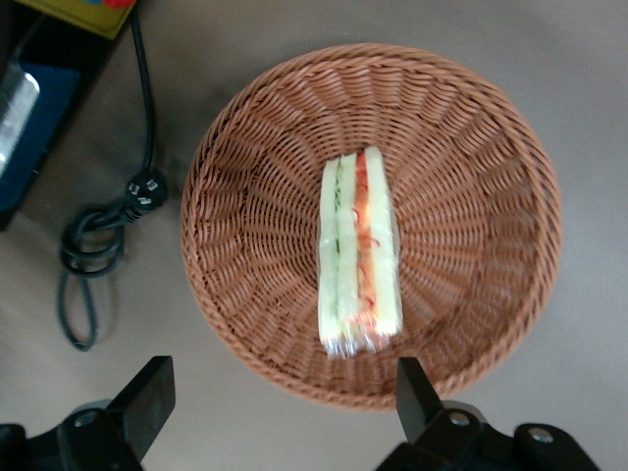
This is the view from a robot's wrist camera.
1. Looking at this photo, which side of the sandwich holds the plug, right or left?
Left.
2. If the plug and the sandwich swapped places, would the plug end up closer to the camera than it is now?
Yes.
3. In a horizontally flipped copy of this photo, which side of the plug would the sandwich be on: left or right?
Left.
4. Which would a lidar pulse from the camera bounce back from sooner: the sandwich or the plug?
The sandwich.
